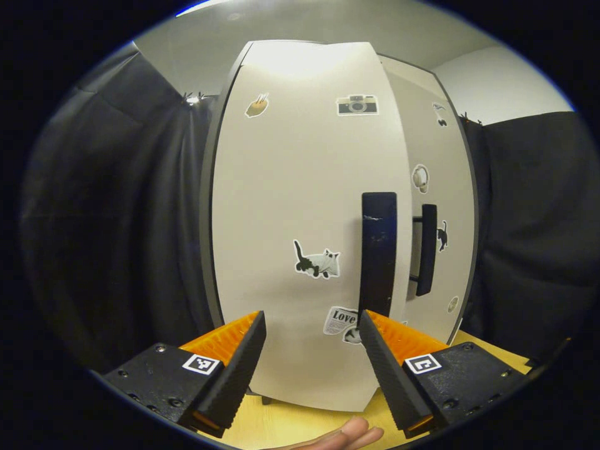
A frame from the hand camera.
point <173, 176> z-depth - 0.747 meters.
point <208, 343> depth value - 0.089 meters.
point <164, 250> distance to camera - 0.683 meters.
